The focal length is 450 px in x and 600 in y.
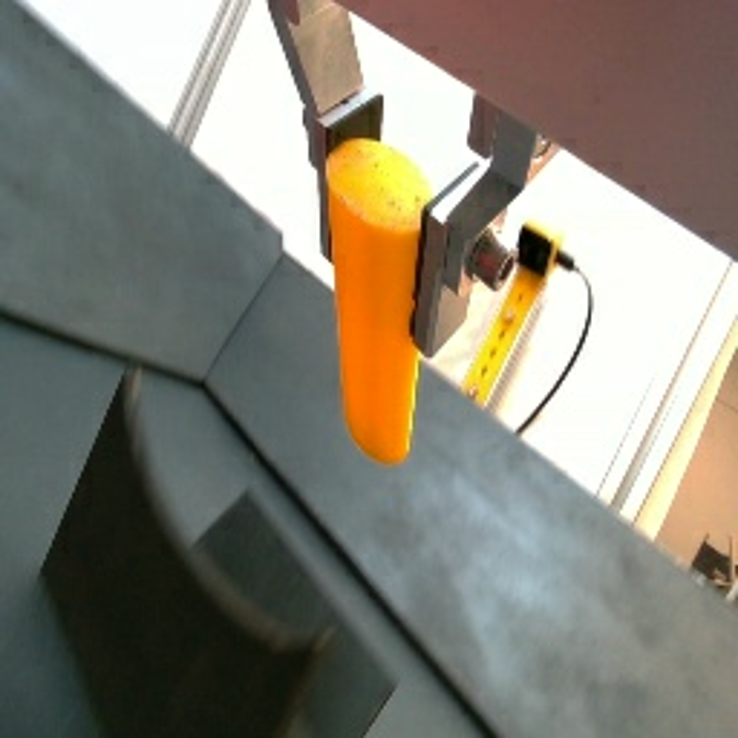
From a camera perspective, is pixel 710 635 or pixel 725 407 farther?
pixel 725 407

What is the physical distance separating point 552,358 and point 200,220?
1.435ft

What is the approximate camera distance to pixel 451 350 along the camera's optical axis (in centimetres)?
60.9

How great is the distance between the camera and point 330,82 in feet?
0.408

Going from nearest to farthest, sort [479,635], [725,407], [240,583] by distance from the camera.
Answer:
[240,583] < [479,635] < [725,407]

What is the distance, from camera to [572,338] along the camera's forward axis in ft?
1.802

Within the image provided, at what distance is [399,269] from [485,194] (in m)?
0.026

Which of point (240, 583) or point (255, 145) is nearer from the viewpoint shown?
point (240, 583)

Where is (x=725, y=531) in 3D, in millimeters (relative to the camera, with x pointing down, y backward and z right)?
(954, -3562, 2905)

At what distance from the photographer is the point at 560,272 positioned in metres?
0.572

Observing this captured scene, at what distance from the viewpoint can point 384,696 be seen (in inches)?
8.20

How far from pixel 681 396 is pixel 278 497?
1.319ft

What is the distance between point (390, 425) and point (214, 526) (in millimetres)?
145

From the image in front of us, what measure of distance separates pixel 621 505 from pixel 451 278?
0.436 meters

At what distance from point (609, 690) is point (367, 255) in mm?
327

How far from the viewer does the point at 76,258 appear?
0.379 metres

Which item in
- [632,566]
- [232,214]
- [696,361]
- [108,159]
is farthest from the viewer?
[232,214]

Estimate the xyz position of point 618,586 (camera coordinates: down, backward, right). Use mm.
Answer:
(131, -363, 210)

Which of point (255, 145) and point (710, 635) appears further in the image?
point (255, 145)

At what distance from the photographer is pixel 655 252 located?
1.691ft

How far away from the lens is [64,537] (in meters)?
0.185

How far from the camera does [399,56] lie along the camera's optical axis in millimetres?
749

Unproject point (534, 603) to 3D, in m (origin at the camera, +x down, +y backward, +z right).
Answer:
(0.136, -0.352, 0.137)
